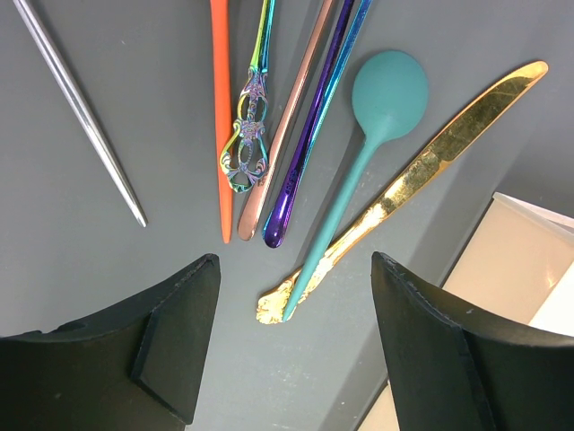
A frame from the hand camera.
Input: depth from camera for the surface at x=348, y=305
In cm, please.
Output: 24.6 cm.
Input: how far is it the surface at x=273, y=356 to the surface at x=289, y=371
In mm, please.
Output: Around 19 mm.
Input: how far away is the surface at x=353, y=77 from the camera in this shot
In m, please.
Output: The camera is 0.184 m from the surface at x=353, y=77.
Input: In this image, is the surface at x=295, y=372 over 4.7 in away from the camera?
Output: Yep.
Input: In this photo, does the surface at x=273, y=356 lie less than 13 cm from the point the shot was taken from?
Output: Nope.
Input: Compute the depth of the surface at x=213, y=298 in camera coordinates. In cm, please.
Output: The camera is 14.1 cm from the surface at x=213, y=298.
